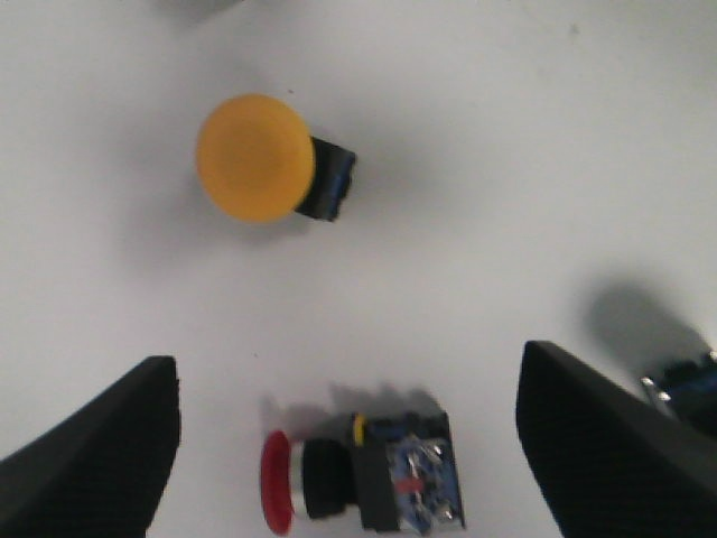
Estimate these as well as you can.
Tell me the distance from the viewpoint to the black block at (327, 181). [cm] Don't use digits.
twenty-one centimetres
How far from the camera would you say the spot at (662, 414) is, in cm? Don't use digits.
eight centimetres
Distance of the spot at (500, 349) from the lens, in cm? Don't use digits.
twenty-three centimetres
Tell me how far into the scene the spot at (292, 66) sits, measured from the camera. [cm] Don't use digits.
twenty-four centimetres
